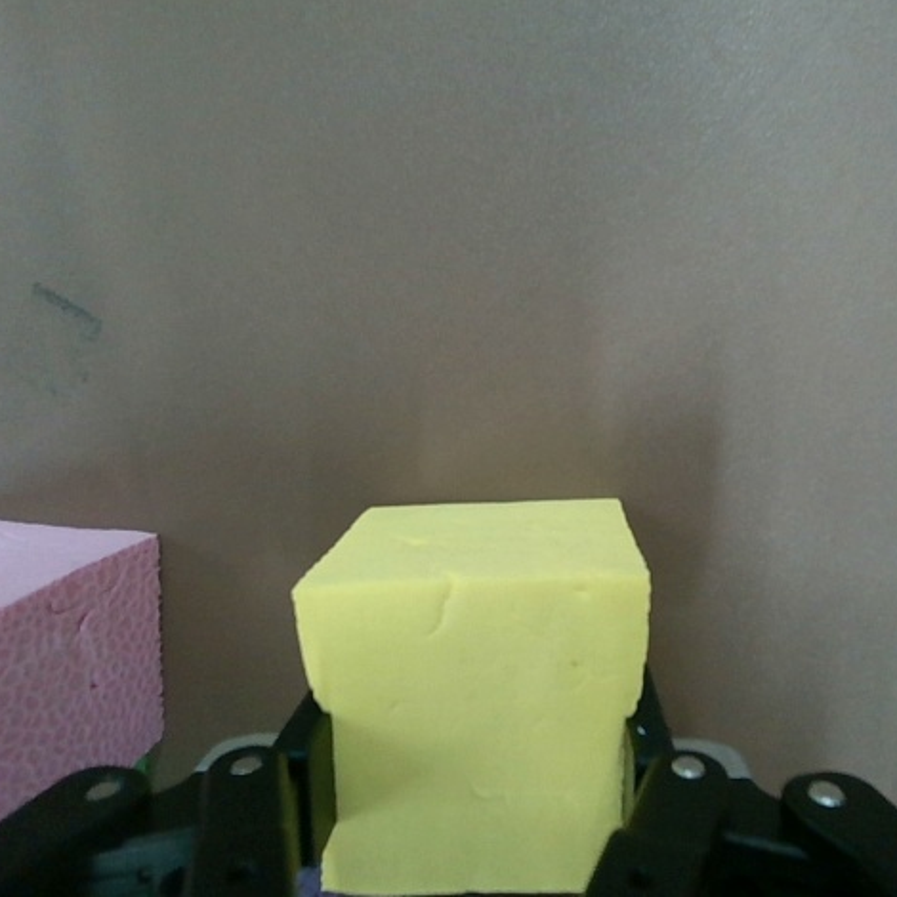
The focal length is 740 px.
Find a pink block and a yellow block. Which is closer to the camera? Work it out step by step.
Pink block: at (37, 615), depth: about 15.2 cm
Yellow block: at (474, 630), depth: about 12.6 cm
Comparison: 12.6 < 15.2
Closer: yellow block
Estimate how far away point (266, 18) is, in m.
0.17
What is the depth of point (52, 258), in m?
0.18
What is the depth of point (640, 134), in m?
0.17
